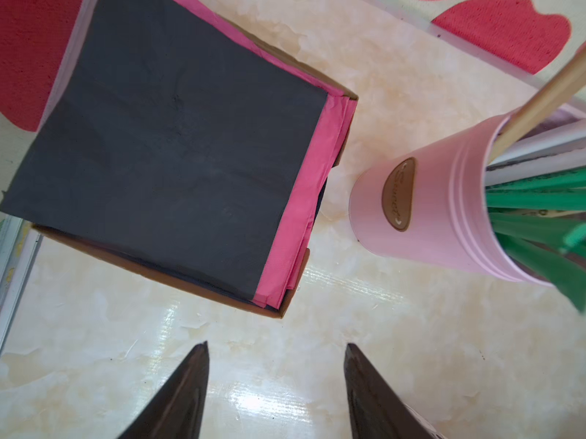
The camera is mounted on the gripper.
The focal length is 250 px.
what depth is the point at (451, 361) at 12.8 inches
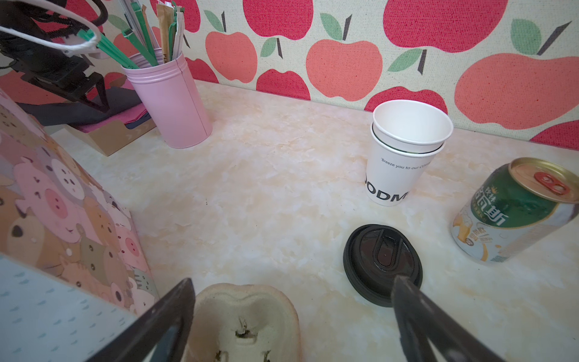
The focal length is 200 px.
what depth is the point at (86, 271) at 6.0 inches
